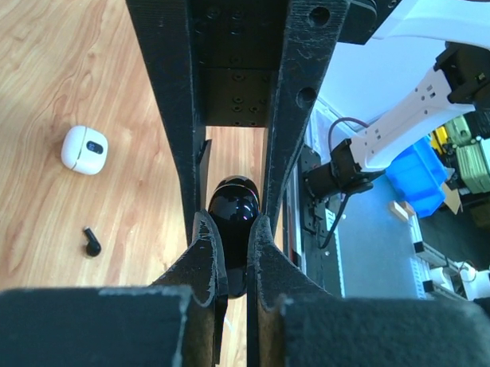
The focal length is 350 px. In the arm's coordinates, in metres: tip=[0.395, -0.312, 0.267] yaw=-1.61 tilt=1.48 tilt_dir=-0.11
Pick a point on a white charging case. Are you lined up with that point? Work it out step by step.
White charging case: at (86, 143)
Going straight down, the gripper lands at: (64, 309)
Gap right in the image ~ -0.028 m, ignoring height (the point only appears right of the landing spot because of the viewpoint)
Gap up in the image ~ 0.163 m
Image right, in the arm's axes = (cos(yaw), sin(yaw)) = (cos(-1.61), sin(-1.61)) = (-0.039, -0.999)
Image up, in the arm's axes = (-sin(yaw), cos(yaw)) = (0.999, -0.039)
Move = gap right * image right + gap up * image up = -0.028 * (-0.039, -0.999) + 0.163 * (0.999, -0.039) = (0.164, 0.022) m
Target = tip + move = (0.395, -0.312) + (0.164, 0.022) = (0.559, -0.290) m
Length of the move = sqrt(0.164**2 + 0.022**2) = 0.165 m
Lined up (within 0.02 m)? 0.165 >= 0.02, so no
